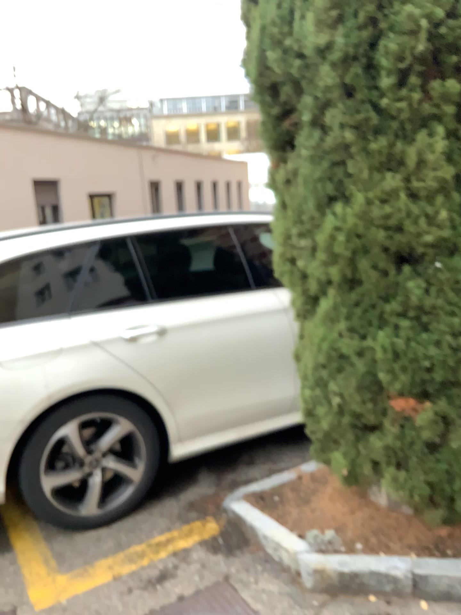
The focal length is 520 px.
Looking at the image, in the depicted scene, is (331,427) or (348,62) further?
(331,427)

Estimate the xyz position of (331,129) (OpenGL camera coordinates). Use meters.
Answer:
(0.33, 0.55, -1.68)

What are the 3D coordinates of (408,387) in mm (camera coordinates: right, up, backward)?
(627, -302, -1830)

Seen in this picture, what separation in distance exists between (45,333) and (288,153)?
134cm

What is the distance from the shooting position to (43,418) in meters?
2.33

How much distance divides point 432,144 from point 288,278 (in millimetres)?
763

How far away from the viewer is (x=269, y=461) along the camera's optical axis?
3.02 metres

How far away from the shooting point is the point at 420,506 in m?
2.02

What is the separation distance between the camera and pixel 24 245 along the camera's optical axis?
8.25 ft

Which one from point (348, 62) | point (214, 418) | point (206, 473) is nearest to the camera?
point (348, 62)

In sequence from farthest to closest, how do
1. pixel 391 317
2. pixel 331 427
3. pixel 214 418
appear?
pixel 214 418 > pixel 331 427 > pixel 391 317

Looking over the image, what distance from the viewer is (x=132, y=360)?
249 centimetres

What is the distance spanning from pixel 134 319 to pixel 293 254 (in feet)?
3.00

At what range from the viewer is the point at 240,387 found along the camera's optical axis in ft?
9.12

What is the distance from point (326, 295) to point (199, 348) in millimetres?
920

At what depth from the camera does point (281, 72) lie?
5.70ft

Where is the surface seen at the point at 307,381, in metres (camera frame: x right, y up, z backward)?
(0.32, -0.34, -2.16)

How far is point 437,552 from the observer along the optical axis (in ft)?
6.56

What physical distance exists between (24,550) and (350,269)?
1.94 m

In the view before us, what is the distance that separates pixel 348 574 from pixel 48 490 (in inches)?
54.2

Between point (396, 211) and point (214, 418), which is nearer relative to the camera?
point (396, 211)

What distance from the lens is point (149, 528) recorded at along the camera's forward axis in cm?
246

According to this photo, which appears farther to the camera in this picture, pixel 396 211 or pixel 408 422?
pixel 408 422
